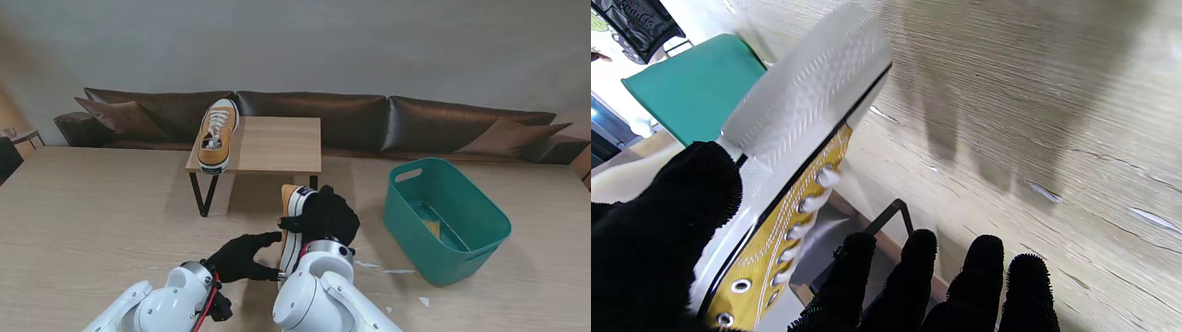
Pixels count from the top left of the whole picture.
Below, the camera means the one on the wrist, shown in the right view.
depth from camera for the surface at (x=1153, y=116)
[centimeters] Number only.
8.0
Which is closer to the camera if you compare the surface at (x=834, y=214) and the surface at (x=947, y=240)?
surface at (x=947, y=240)
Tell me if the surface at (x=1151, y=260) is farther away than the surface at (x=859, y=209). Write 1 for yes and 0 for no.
0
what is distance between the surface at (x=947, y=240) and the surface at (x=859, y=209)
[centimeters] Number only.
29.1
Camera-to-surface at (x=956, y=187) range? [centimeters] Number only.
20.5
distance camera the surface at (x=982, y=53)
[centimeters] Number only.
10.9
